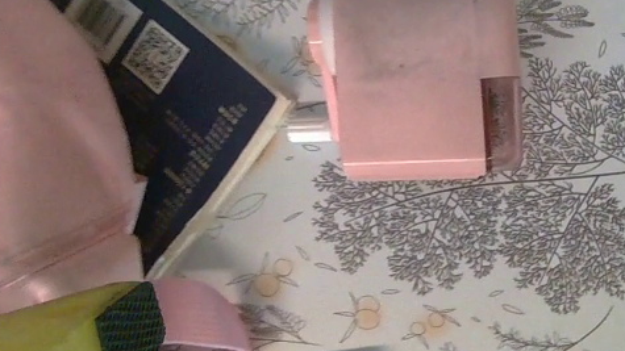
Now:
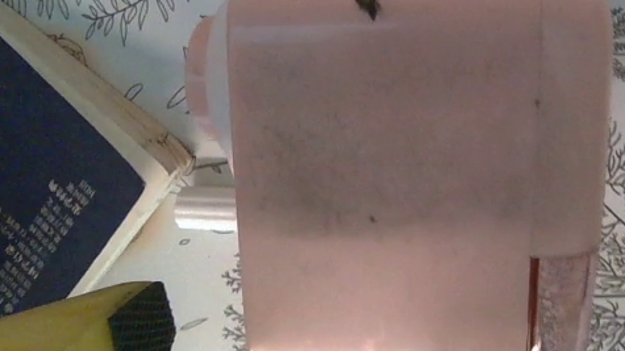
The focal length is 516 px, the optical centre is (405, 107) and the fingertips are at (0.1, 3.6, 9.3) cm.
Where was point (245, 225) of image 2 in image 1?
[341, 76]
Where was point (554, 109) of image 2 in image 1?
[483, 4]
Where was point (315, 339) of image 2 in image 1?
[376, 137]
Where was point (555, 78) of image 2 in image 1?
out of view
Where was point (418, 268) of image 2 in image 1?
[425, 90]
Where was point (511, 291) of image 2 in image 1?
[472, 98]
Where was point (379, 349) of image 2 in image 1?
[409, 139]
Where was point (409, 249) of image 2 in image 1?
[420, 80]
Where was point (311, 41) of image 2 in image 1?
out of view
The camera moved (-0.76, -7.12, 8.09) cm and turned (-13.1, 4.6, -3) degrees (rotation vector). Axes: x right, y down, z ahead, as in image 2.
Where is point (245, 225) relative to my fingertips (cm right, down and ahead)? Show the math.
Same point in image 1: (341, 76)
Lens distortion: small
Corrected for the turn = (341, 76) rotated by (13.1, -4.6, 3) degrees = (300, -52)
Disparity in y = -52 - 225 = -277 px
Pixels from centre = -52 - 107 = -159 px
Depth = (focal length * move down - pixels from centre * move ahead) / disparity = (516 * (-7.12) - (-159) * 8.09) / (-277) = (-3673.92 - (-1286.31)) / (-277) = -2387.61 / (-277) = 8.6 cm
Right of the camera = (x - centre x) * depth / focal length = (245 - 405) * 8.6 / 516 = -2.7 cm
Down from the camera = (y - centre y) * depth / focal length = (225 - 107) * 8.6 / 516 = 2.0 cm
From the fingertips = (right, down, depth) - fingertips = (-2.7, 2.0, 8.6) - (0.1, 3.6, 9.3) = (-2.8, -1.6, -0.7) cm
Is that point where the fingertips would close? maybe
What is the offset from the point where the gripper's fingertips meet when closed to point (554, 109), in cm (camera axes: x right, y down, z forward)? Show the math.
Same point in image 1: (483, 4)
Lens distortion: small
Corrected for the turn = (483, 4) rotated by (13.1, -4.6, 3) degrees = (454, -122)
Disparity in y = -122 - 109 = -231 px
Pixels from centre = -122 - 107 = -229 px
Depth = (focal length * move down - pixels from centre * move ahead) / disparity = (516 * (-7.12) - (-229) * 8.09) / (-231) = (-3673.92 - (-1852.61)) / (-231) = -1821.31 / (-231) = 7.9 cm
Right of the camera = (x - centre x) * depth / focal length = (554 - 405) * 7.9 / 516 = 2.3 cm
Down from the camera = (y - centre y) * depth / focal length = (109 - 107) * 7.9 / 516 = 0.0 cm
From the fingertips = (right, down, depth) - fingertips = (2.3, 0.0, 7.9) - (0.1, 3.6, 9.3) = (2.2, -3.6, -1.4) cm
Is that point where the fingertips would close? no
